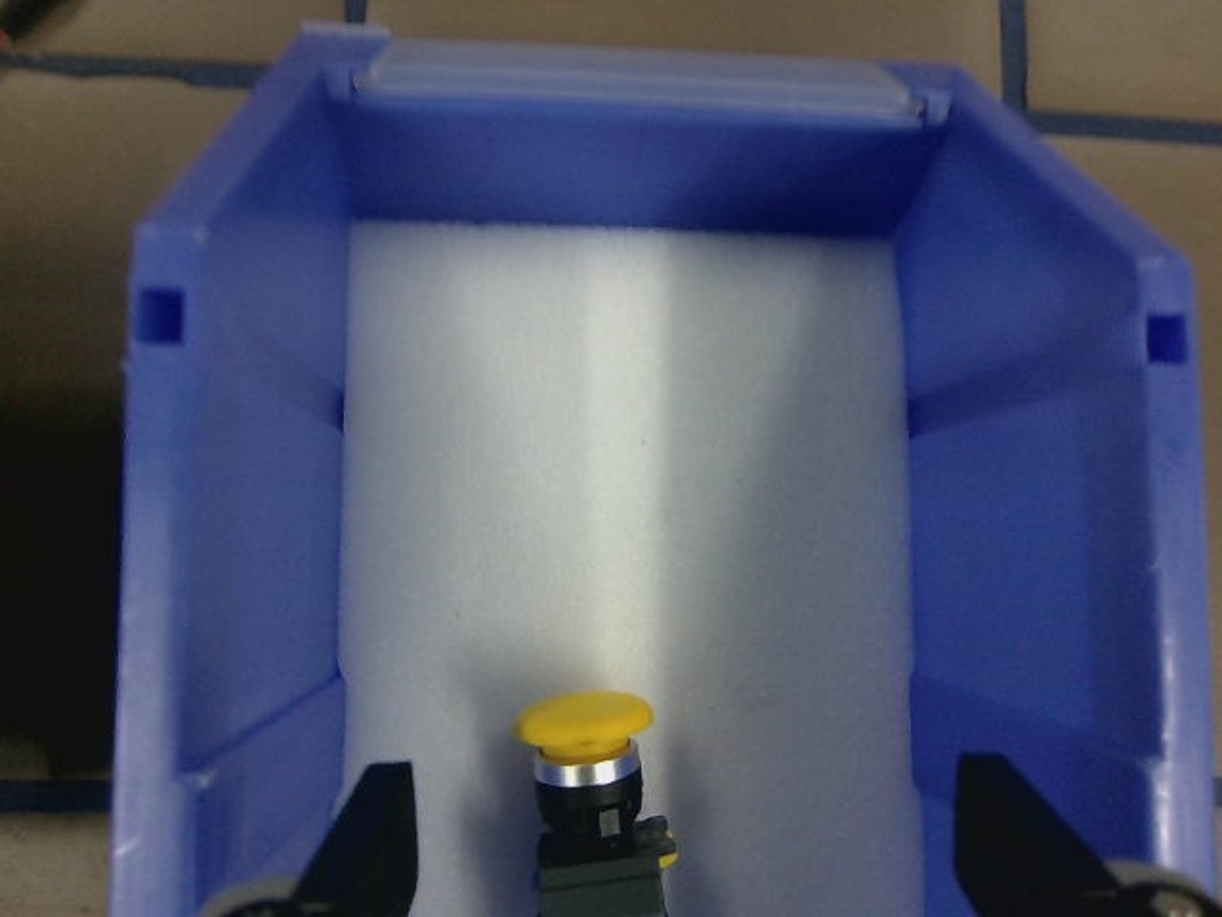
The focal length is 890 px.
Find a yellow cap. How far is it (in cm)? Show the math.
Location: (587, 726)
Endpoints: (518, 733), (651, 721)
Size in pixels = √((651 - 518)² + (733 - 721)²) = 134 px
Real size ≈ 3.6 cm
Depth = focal length · real size / size in pixels = 890 · 3.6 / 134 = 23.9 cm
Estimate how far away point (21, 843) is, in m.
0.276
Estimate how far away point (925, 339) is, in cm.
26.7
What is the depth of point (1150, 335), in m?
0.175
